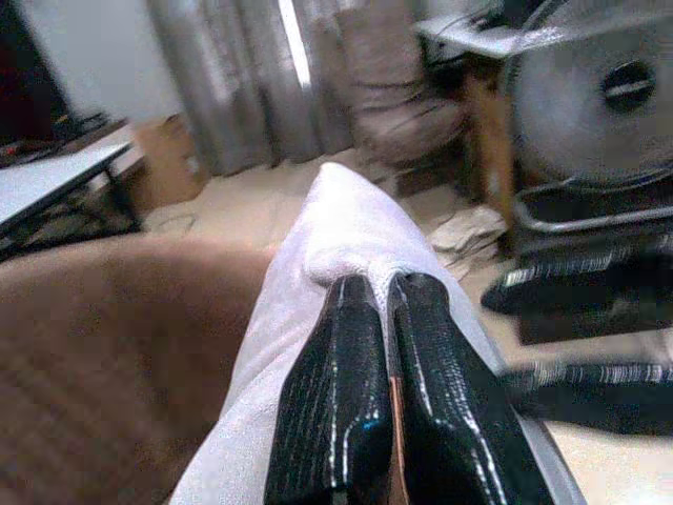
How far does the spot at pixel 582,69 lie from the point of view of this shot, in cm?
Approximately 85.3 centimetres.
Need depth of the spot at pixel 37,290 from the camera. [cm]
Approximately 51.3 centimetres.
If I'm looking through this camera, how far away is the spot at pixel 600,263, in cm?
Approximately 18.1 centimetres.
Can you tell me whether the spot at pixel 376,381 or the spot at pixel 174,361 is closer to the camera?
The spot at pixel 376,381.
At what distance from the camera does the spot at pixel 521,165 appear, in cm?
Approximately 103.1 centimetres.
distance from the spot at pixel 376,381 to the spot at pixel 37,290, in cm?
Approximately 58.0 centimetres.
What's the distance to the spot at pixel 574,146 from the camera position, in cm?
Approximately 91.6 centimetres.
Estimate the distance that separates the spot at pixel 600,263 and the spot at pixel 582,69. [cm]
Approximately 84.9 centimetres.
